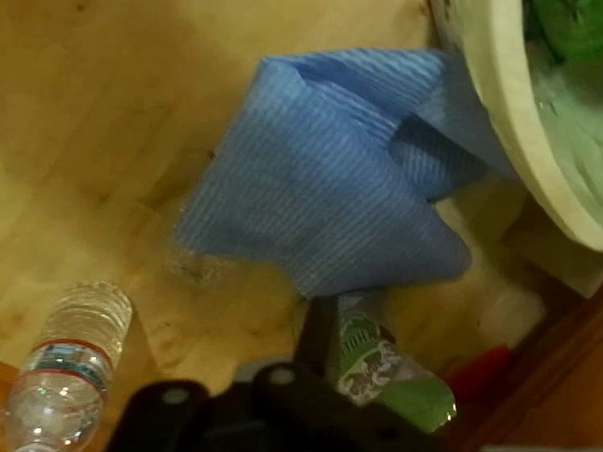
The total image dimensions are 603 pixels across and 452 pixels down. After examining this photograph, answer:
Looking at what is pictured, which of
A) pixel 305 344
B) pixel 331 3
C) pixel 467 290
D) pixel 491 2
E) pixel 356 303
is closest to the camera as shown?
pixel 305 344

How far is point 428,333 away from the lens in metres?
0.619

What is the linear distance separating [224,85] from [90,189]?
0.140 metres

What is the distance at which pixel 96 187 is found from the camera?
0.516 metres

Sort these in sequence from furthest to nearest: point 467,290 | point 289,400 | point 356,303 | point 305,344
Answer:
point 467,290
point 356,303
point 305,344
point 289,400

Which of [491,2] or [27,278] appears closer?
[491,2]

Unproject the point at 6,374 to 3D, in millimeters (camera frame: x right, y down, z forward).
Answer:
(-289, 148, 630)

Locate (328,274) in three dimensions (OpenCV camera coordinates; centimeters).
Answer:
(2.4, 4.3, 51.6)

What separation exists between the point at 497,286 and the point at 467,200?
111 mm

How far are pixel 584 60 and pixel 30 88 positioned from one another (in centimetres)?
43.5

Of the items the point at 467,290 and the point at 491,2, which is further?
the point at 467,290

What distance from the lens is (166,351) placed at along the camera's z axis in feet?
1.929

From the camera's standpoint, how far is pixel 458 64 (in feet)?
1.347

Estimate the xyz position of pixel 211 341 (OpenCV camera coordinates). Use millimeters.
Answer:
(-86, 112, 589)

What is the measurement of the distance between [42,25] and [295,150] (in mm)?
201

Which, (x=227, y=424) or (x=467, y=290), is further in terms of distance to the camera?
(x=467, y=290)

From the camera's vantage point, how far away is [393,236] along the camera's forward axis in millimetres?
487

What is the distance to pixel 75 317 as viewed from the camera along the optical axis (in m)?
0.490

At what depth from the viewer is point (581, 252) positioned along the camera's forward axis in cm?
48.4

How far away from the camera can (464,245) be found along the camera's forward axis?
1.732ft

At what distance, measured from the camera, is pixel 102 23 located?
18.39 inches

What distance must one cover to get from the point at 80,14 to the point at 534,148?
0.339m

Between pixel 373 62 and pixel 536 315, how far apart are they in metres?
0.366
